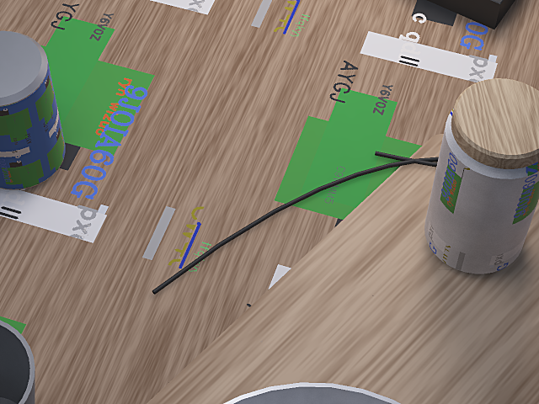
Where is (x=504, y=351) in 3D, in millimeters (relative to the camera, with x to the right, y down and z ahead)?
(170, 108, 865)

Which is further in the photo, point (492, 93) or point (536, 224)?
point (536, 224)

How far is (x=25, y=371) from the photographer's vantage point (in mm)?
783

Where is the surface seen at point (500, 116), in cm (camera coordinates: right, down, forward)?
(15.6, -5.8, 80.4)

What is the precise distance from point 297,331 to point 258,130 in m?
0.191

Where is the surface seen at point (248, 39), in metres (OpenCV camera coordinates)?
(-0.018, -0.142, 1.040)

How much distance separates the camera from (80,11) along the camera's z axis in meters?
1.056

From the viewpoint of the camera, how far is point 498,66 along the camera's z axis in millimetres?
1025

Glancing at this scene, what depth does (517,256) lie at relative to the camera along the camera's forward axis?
0.904 meters

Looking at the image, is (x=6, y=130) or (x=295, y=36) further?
(x=295, y=36)

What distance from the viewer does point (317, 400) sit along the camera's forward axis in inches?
31.56

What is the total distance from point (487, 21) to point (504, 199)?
10.97 inches

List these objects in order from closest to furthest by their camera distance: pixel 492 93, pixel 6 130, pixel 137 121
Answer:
pixel 492 93 → pixel 6 130 → pixel 137 121

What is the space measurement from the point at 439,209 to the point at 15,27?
1.375 ft

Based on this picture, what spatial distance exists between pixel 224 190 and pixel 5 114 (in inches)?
7.22

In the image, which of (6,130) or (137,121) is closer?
(6,130)

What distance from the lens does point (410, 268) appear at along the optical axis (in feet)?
2.971

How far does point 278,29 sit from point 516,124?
0.309 metres

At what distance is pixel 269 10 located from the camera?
3.478 feet

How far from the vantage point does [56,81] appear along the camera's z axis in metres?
1.009

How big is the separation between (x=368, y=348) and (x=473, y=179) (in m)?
0.150

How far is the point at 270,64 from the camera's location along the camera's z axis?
1.023 m

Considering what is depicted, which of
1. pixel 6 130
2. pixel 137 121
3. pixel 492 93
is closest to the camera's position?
pixel 492 93
